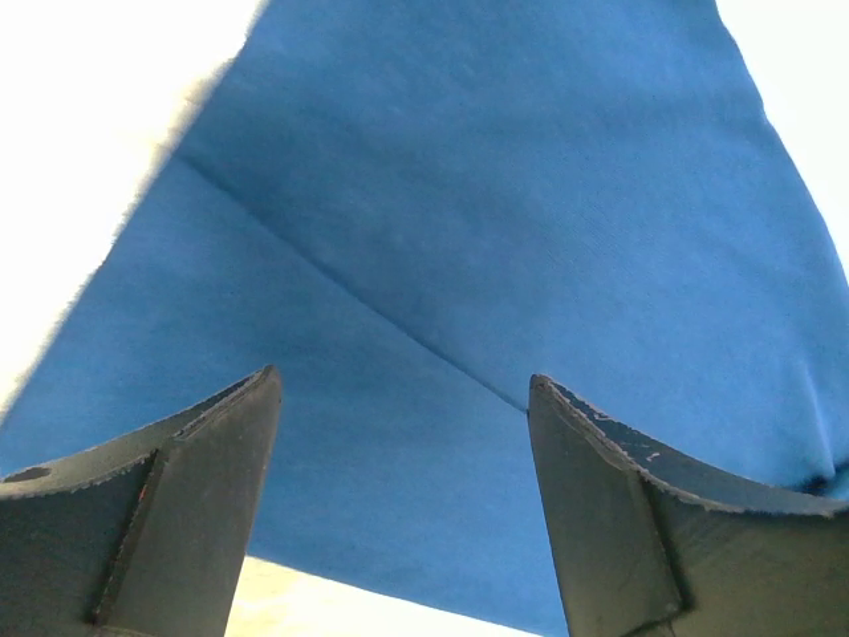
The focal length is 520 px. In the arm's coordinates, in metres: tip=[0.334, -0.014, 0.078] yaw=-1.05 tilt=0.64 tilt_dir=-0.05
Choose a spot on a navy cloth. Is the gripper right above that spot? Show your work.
Navy cloth: at (426, 205)
Going straight down, the gripper lands at: (346, 310)
Gap right in the picture ≈ 0.033 m
Gap up in the picture ≈ 0.041 m
Picture right, in the arm's axes = (cos(yaw), sin(yaw)) = (cos(-1.05), sin(-1.05)) = (0.498, -0.867)
Picture up, in the arm's axes = (-sin(yaw), cos(yaw)) = (0.867, 0.498)
Move = gap right × picture right + gap up × picture up = 0.033 × (0.498, -0.867) + 0.041 × (0.867, 0.498) = (0.052, -0.008) m
New position = tip + move = (0.334, -0.014) + (0.052, -0.008) = (0.386, -0.022) m
Distance to move = √(0.052² + (-0.008)²) = 0.053 m
Lined up (within 0.02 m)? 0.053 ≥ 0.02, so no
